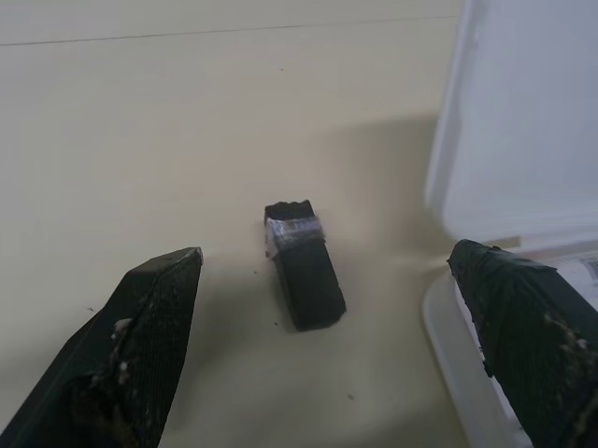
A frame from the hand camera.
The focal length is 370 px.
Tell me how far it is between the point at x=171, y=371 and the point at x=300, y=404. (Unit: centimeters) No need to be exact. That's roughly 4 centimeters.
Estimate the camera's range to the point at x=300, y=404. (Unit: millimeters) Roughly 101 millimeters.
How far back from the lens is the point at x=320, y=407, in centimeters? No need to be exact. Somewhere near 10 centimeters.
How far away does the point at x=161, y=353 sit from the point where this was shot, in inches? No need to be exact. Its depth is about 3 inches.
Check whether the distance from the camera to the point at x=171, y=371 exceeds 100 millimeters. Nope
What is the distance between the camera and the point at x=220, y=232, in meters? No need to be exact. Looks like 0.13 meters.
